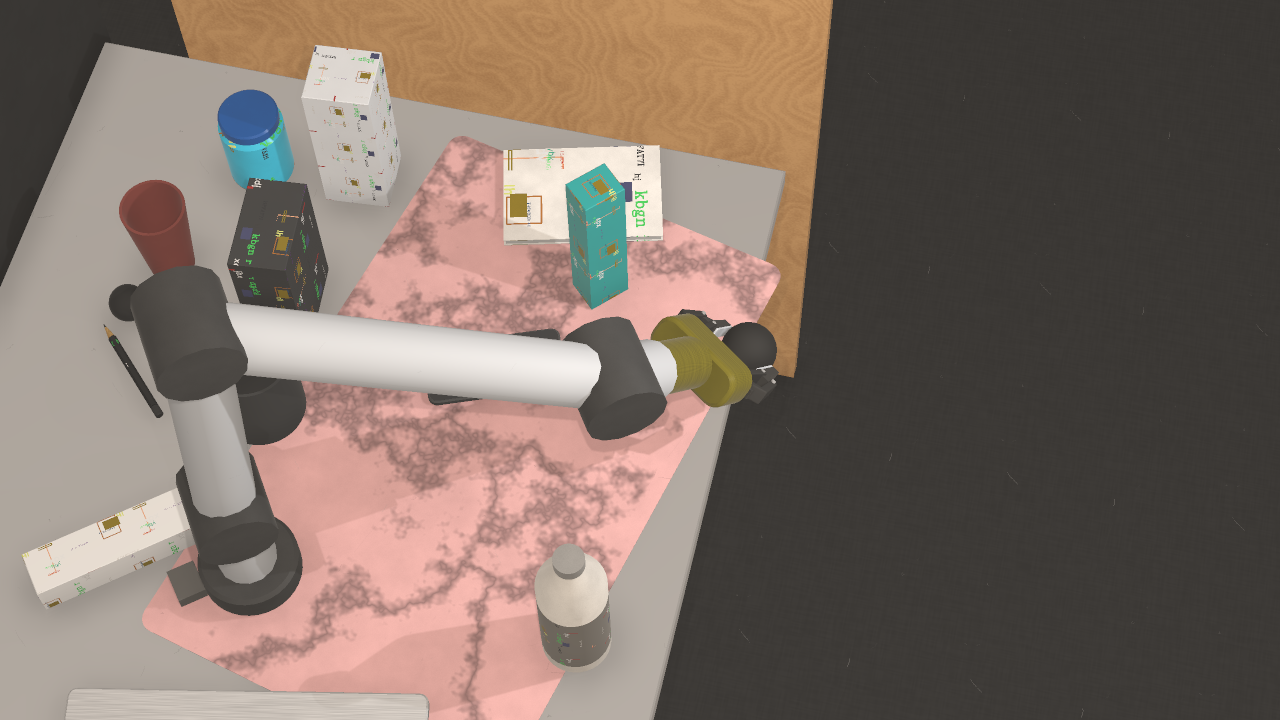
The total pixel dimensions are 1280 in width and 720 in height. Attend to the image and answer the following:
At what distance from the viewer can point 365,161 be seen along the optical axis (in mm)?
2400

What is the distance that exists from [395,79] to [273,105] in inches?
18.22

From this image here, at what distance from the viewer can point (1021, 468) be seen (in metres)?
3.223

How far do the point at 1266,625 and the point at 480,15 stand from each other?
4.470 ft

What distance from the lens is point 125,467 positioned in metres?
2.328

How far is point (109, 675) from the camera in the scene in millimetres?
2220

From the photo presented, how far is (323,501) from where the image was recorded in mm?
2306

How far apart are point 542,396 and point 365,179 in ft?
1.767

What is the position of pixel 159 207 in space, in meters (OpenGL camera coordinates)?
(-0.507, 0.161, -2.397)

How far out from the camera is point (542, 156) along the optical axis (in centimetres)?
249.2

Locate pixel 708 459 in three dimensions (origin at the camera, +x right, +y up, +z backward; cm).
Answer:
(7.0, -10.2, -232.4)

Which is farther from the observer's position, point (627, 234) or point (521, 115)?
point (521, 115)

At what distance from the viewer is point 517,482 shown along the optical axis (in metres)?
2.313

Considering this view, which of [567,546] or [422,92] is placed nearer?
[567,546]

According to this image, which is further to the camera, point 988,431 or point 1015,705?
point 988,431

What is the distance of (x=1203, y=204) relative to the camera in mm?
3430

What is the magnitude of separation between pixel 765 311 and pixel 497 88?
1.804 ft
